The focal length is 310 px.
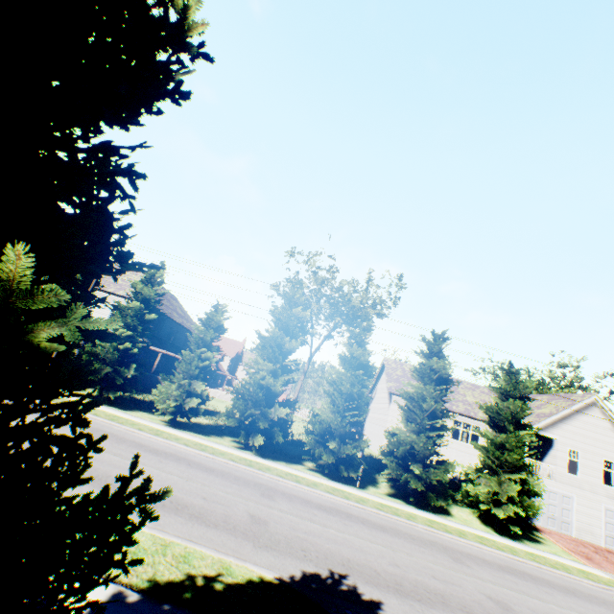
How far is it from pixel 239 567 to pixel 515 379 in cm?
2215

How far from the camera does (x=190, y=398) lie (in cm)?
2062

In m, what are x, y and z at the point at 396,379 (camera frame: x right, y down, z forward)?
(9.72, 7.85, 33.28)

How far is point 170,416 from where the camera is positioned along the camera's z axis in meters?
19.8

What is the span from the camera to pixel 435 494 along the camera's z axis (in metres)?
18.3

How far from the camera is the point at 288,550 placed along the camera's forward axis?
345 inches

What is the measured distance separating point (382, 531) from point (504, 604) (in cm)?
440

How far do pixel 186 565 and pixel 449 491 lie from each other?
19.0 m

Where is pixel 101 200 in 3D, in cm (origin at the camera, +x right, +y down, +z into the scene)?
(-160, -83, 239)

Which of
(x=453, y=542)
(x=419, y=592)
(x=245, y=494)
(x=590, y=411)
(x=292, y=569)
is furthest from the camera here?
(x=590, y=411)

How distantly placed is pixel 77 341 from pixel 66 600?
9.90 feet

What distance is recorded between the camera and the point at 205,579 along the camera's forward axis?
6289mm

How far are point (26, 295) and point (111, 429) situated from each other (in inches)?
683

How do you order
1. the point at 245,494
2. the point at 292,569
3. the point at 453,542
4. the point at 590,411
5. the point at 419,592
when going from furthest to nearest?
the point at 590,411
the point at 453,542
the point at 245,494
the point at 419,592
the point at 292,569

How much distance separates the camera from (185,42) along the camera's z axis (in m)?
2.56

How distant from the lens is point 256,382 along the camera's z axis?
20.6 meters

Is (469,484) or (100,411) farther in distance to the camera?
(469,484)

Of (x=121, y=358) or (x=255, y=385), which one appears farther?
(x=121, y=358)

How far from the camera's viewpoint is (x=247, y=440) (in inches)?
781

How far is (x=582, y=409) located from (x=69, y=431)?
119 ft

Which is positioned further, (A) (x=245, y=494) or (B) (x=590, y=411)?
(B) (x=590, y=411)

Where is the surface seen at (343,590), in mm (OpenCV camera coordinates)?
(917, 7038, 7621)

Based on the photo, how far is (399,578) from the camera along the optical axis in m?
9.12
